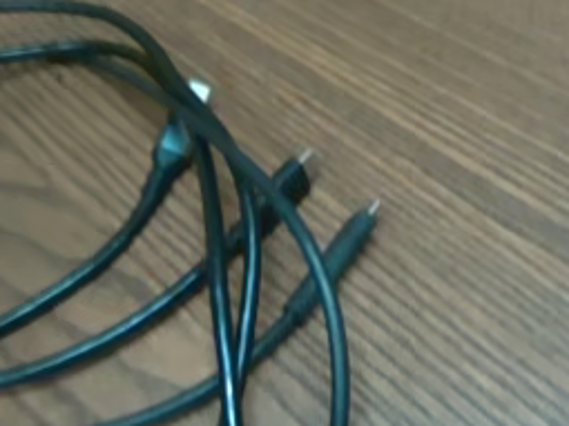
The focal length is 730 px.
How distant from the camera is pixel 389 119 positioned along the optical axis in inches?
9.08

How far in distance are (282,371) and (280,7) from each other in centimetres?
14.4

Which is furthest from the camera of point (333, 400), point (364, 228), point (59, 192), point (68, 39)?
point (68, 39)

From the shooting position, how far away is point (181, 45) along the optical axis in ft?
0.855

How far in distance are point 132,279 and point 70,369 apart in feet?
0.097

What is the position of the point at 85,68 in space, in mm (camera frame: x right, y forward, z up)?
(-71, 258, 52)

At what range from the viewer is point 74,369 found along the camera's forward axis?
0.188 m

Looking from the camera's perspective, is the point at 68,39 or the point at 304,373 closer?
the point at 304,373

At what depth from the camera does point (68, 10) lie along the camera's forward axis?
0.872 ft

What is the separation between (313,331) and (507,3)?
0.145 metres

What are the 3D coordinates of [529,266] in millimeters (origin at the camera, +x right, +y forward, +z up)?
(65, 195, -14)

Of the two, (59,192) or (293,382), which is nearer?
(293,382)

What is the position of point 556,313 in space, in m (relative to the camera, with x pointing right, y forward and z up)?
(0.069, 0.186, -0.026)

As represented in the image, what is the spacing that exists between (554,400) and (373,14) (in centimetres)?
14.9

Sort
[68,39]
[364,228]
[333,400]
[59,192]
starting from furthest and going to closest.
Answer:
1. [68,39]
2. [59,192]
3. [364,228]
4. [333,400]

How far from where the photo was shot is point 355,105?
0.771 ft

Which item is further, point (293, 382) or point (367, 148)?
point (367, 148)

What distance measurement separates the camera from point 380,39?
253mm

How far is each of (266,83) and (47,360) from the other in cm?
11.6

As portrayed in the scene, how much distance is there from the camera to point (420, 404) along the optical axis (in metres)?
0.176

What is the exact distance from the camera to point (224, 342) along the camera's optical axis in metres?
0.179

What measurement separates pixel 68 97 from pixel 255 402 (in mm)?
131

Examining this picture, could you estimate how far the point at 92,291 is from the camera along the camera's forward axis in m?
0.202
